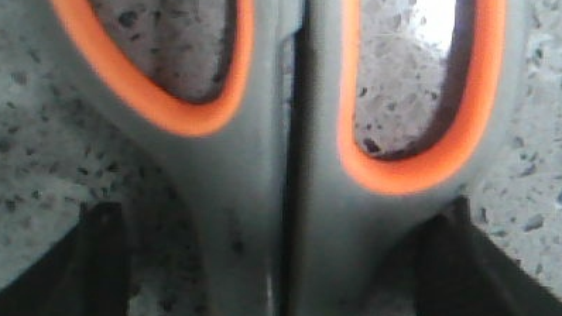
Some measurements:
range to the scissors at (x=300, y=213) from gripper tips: 0.008 metres.
